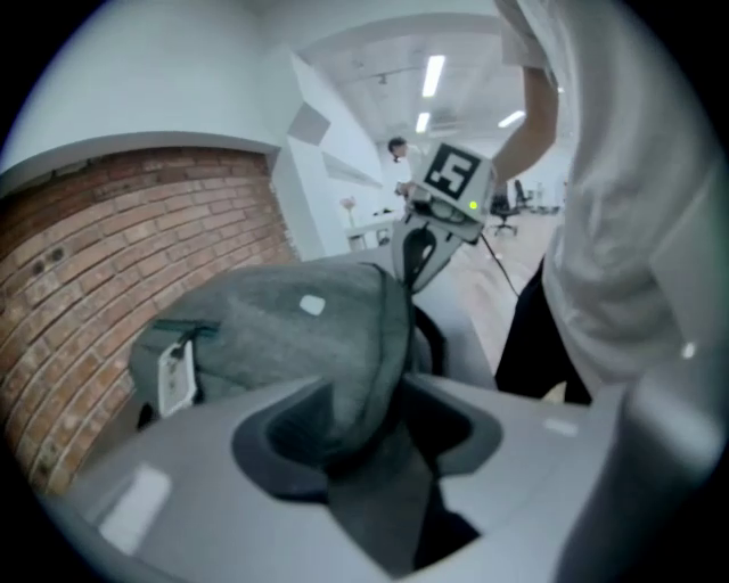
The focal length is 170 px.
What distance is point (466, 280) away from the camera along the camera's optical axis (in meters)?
1.671

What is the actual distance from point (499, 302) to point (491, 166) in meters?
1.559

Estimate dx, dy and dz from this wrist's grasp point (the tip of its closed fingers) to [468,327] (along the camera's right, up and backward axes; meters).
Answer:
(0.149, 0.000, -0.125)

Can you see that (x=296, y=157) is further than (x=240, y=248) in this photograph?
Yes

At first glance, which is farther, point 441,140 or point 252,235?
point 252,235

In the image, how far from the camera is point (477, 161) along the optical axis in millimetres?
130

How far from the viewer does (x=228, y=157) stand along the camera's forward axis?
56.2 cm

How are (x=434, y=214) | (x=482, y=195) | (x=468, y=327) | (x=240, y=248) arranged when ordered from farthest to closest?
(x=240, y=248), (x=468, y=327), (x=434, y=214), (x=482, y=195)

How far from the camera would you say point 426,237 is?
220mm

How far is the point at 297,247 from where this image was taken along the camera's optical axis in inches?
42.05

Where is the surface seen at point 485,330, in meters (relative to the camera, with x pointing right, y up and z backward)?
(0.877, -0.281, -1.087)

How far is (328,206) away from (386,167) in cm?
407.4

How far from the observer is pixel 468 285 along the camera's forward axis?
159.2 centimetres

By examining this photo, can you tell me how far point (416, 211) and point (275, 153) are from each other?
1.088m

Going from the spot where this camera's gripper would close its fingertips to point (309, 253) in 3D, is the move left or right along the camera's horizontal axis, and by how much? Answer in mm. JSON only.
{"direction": "left", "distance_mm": 378}

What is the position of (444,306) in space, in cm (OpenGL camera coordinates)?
(14.3, -2.6, -29.3)

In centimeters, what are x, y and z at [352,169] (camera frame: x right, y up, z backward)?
(-17.6, 165.2, -199.2)

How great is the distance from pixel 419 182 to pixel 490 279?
1871 millimetres

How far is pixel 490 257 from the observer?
6.399 ft

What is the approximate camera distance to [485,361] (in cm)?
17.6

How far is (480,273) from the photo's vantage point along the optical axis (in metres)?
1.704

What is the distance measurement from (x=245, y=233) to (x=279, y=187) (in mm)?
402

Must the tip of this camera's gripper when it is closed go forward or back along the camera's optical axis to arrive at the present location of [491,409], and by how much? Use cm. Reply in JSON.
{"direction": "back", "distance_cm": 6.0}

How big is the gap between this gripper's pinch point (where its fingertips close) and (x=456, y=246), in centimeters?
17.1

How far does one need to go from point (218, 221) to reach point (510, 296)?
82.35 inches

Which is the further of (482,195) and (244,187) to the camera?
(244,187)

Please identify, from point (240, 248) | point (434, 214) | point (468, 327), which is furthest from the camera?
point (240, 248)
